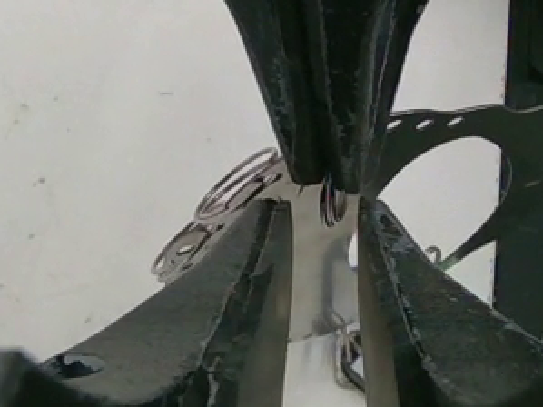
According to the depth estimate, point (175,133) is 15 inches from the camera.
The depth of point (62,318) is 14 inches.
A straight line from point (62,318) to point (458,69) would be 9 inches long.
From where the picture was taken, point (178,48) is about 16 inches away.
